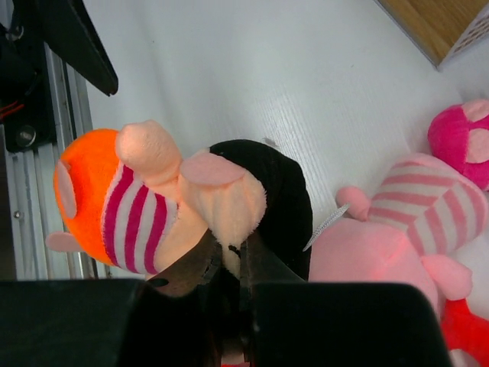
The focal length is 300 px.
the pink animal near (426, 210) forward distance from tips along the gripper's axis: 60 mm
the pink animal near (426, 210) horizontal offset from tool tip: right 153 mm
